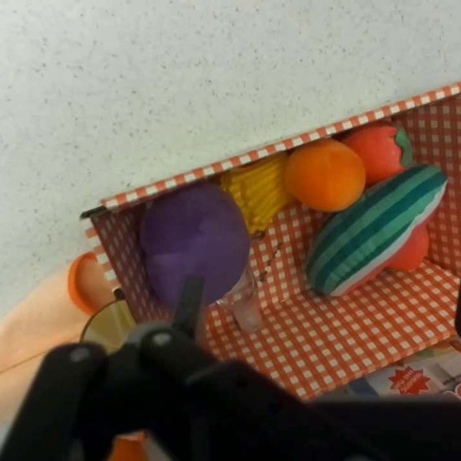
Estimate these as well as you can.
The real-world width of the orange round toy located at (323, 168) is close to 2.1 in.
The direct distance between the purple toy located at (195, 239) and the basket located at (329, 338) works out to 5.6 in.
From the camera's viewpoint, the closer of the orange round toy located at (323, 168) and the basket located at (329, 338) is the orange round toy.
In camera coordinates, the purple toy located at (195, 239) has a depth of 11.3 in.
